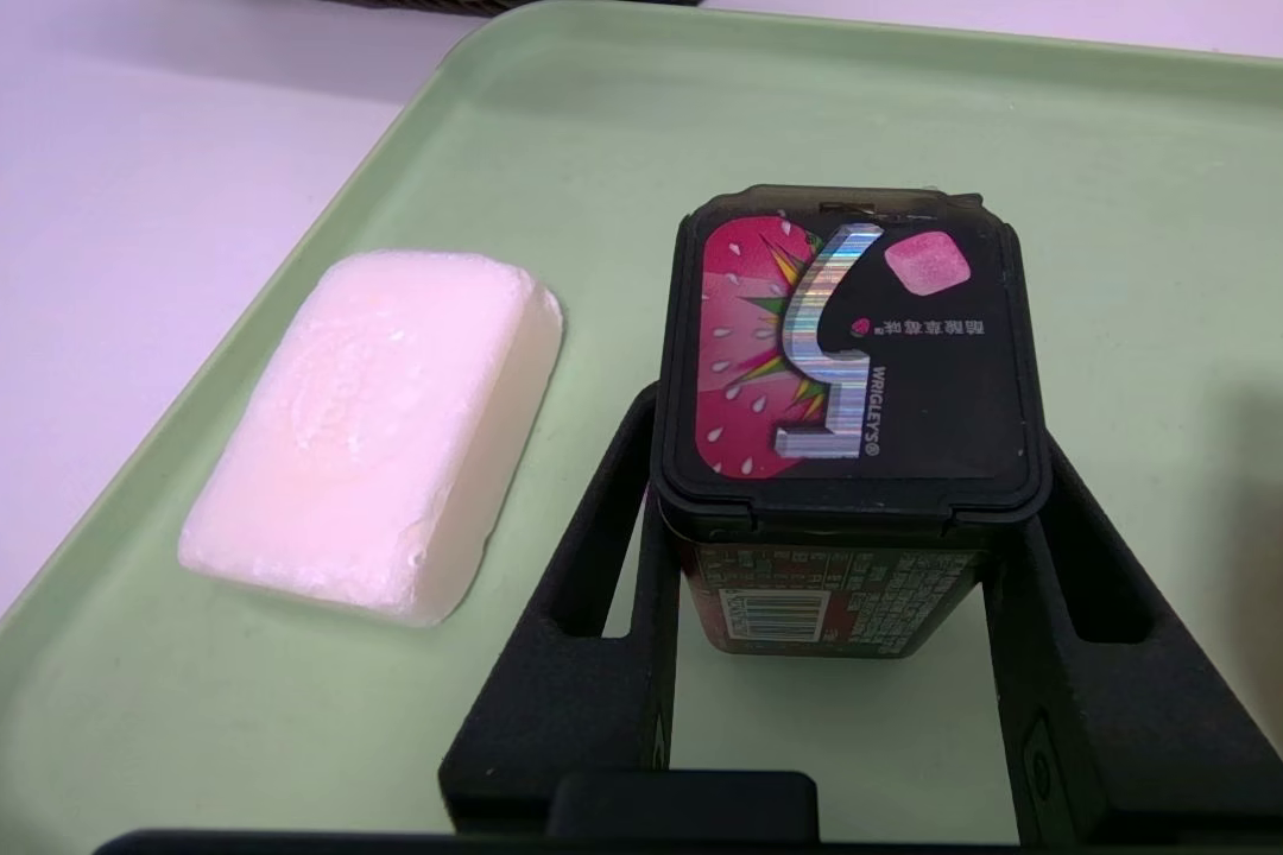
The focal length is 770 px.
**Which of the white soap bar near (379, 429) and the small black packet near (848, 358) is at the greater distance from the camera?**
That's the white soap bar.

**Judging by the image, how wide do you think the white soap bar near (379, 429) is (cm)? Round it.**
About 6 cm, judging by the image.

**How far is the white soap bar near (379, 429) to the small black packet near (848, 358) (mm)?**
115 mm or so.

